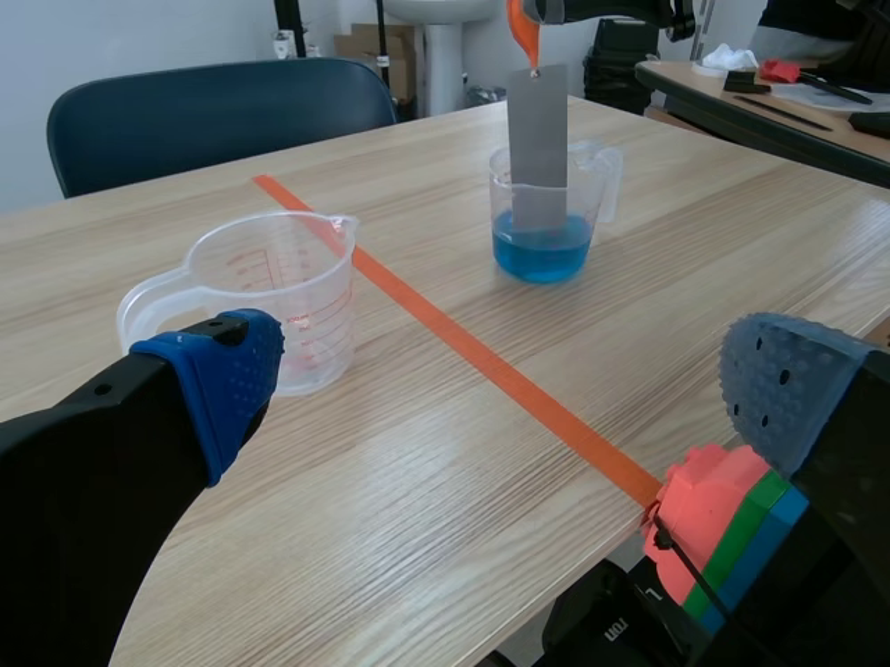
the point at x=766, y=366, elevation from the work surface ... 17.3 centimetres
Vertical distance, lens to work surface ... 23.3 centimetres
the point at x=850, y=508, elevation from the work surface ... 16.6 centimetres
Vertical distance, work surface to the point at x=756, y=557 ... 2.5 centimetres
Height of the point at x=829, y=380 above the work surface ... 18.0 centimetres
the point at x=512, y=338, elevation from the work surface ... 0.0 centimetres
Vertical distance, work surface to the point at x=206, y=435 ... 16.5 centimetres
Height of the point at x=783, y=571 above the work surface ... 4.7 centimetres
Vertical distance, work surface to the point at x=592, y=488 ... 0.0 centimetres
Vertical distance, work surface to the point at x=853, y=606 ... 5.4 centimetres
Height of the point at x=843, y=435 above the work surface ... 17.4 centimetres
